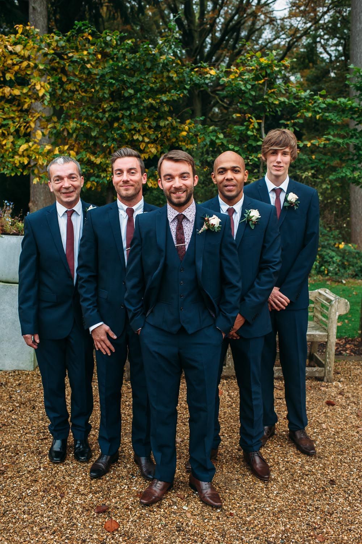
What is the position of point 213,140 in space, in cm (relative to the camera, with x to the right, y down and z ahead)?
(46, -186, 667)

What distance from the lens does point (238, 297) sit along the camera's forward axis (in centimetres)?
306

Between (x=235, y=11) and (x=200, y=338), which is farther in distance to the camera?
(x=235, y=11)

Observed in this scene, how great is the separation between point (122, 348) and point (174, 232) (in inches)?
37.5

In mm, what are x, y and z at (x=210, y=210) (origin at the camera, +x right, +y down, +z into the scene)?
(189, -398, 3061)

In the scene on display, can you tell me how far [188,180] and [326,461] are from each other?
2.45 m

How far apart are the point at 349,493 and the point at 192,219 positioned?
2.20m

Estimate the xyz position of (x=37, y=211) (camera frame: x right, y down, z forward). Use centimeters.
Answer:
(-106, -44, 350)

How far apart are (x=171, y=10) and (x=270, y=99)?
875 centimetres

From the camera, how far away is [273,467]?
3582 millimetres

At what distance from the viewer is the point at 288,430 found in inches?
163

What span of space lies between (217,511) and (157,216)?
1.94 metres

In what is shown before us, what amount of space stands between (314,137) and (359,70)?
637 centimetres

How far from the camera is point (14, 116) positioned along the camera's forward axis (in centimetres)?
655

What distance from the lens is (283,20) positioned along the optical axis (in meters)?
13.4

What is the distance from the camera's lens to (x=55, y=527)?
9.49 feet

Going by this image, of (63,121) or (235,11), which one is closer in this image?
(63,121)

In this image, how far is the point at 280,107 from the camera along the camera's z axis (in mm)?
6680

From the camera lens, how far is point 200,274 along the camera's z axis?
2.92m

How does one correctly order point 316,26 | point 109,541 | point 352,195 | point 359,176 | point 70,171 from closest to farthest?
1. point 109,541
2. point 70,171
3. point 359,176
4. point 352,195
5. point 316,26

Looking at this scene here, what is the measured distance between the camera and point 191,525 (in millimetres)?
2904

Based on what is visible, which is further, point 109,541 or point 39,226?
point 39,226

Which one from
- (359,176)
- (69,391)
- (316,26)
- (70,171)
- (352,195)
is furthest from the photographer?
(316,26)
